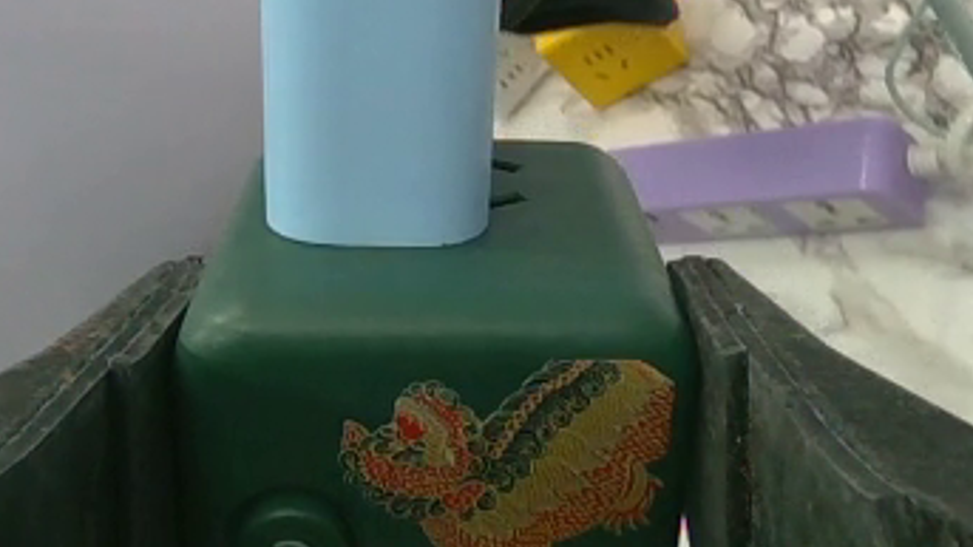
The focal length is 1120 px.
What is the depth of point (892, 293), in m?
0.448
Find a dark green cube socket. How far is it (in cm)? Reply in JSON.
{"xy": [438, 452], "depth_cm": 11.5}
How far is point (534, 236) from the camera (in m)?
0.131
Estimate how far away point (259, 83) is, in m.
0.791
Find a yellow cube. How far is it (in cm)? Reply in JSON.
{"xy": [608, 63], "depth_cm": 58.6}
